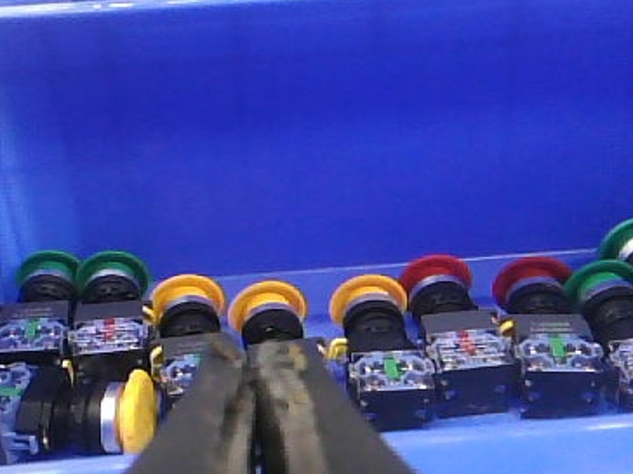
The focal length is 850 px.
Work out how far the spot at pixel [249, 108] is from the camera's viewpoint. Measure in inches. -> I'd say 16.9 inches.
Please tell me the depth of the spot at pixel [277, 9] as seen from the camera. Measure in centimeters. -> 40.6 centimeters, roughly.
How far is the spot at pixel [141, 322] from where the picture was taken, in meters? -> Somewhere near 0.398 meters.
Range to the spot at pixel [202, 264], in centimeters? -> I'd estimate 47.0 centimeters.
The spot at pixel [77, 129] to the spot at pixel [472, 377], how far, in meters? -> 0.223 meters
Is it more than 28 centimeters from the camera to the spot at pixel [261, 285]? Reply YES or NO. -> YES
